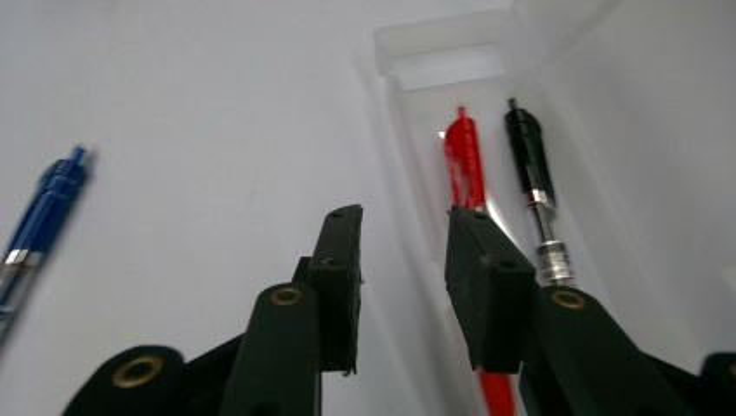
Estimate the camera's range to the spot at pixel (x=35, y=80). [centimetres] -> 20.4 cm from the camera.
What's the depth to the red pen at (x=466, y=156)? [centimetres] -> The camera is 16.7 cm from the red pen at (x=466, y=156).
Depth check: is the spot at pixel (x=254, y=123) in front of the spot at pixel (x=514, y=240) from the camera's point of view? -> no
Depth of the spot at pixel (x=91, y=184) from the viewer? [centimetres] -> The camera is 17.9 cm from the spot at pixel (x=91, y=184).
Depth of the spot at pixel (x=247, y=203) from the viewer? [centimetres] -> Estimated at 17.4 cm.
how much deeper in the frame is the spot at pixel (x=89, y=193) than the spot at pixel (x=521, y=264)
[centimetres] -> 10.4 cm, approximately.
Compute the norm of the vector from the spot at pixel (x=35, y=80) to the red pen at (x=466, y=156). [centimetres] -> About 23.2 cm.
